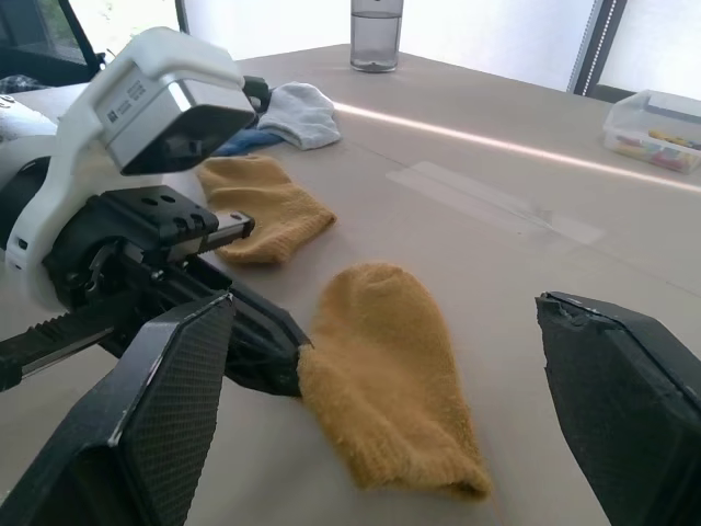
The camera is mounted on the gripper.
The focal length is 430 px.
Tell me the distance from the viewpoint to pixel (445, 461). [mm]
Approx. 161 millimetres
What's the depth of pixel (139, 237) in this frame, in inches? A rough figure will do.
Approx. 6 inches
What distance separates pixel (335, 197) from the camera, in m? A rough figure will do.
Approx. 0.36 metres
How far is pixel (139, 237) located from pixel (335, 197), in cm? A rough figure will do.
Approx. 23 centimetres
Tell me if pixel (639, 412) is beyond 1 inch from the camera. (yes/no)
Yes
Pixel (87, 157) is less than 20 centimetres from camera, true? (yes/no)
Yes
